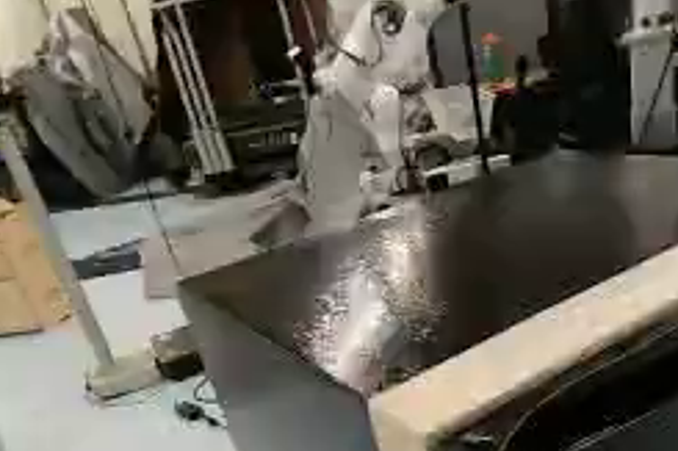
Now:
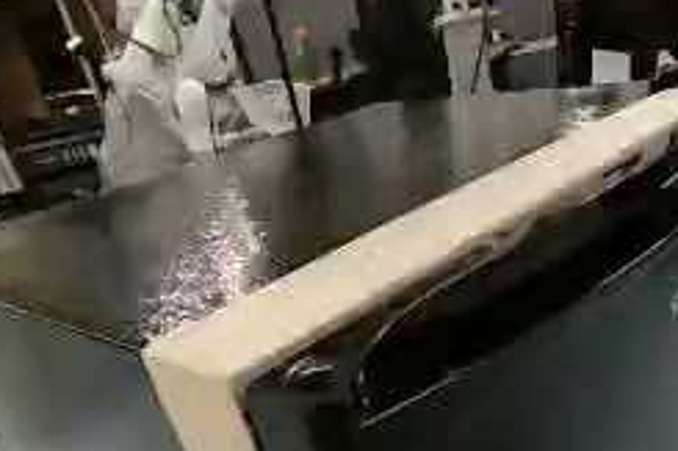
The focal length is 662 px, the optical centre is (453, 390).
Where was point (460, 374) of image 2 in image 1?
[580, 448]
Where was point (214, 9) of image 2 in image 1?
[415, 21]
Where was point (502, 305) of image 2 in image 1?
[619, 397]
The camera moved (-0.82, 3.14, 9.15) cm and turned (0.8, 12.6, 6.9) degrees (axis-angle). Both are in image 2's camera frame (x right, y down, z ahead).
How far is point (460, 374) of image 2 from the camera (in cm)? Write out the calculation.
Match in image 1: (580, 448)
Lens distortion: small
Corrected for the turn = (580, 448) rotated by (-0.8, -12.6, -6.9) degrees = (440, 449)
Parallax in y = 449 - 374 = 75 px
Pixels from centre = 449 - 390 = 59 px
Depth = (focal length · move down - pixels from centre · move ahead) / parallax = (662 · 3.14 - 59 · 9.15) / 75 = (2078.68 - 539.85) / 75 = 1538.83 / 75 = 20.5 cm
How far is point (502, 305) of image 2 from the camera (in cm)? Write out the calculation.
Match in image 1: (619, 397)
Lens distortion: small
Corrected for the turn = (619, 397) rotated by (-0.8, -12.6, -6.9) degrees = (471, 395)
Parallax in y = 395 - 305 = 90 px
Pixels from centre = 395 - 390 = 5 px
Depth = (focal length · move down - pixels from centre · move ahead) / parallax = (662 · 3.14 - 5 · 9.15) / 90 = (2078.68 - 45.75) / 90 = 2032.93 / 90 = 22.6 cm
